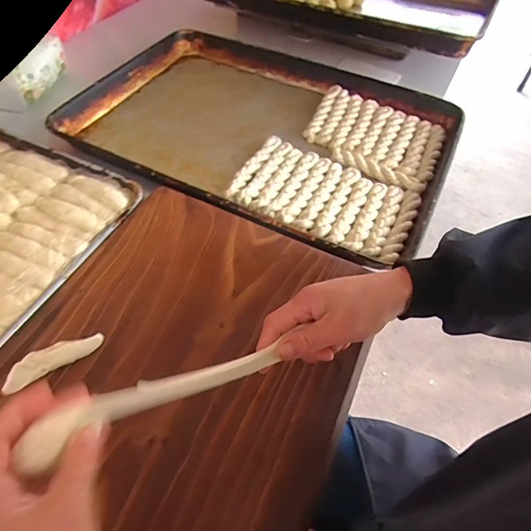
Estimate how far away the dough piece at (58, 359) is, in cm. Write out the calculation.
Opposite edges: (1, 387), (103, 335)
True size ≈ 11.2 cm
Apparent size = √((103 - 1)² + (387 - 335)²) = 114 px
Focal length ≈ 400 px
Distance from the camera = focal length · true size / apparent size = 400 · 11.2 / 114 = 39.3 cm
